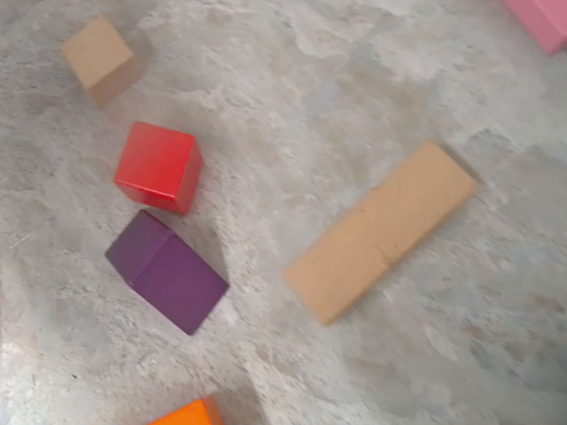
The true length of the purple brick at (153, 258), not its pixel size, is 5.4cm.
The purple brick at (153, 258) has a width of 2.8cm.
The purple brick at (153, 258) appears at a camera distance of 20.3cm.
